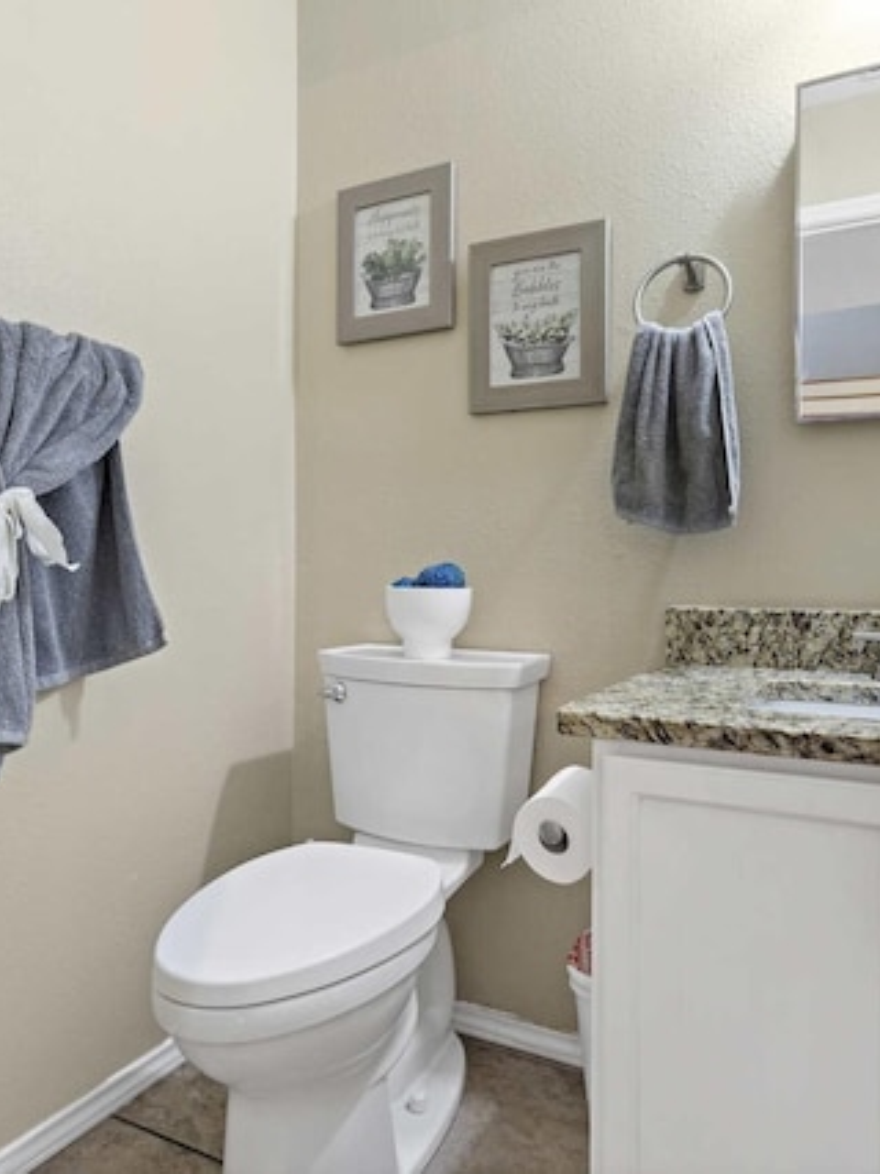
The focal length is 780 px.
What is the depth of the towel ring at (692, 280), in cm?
140.8
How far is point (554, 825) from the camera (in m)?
1.026
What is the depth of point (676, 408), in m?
1.348
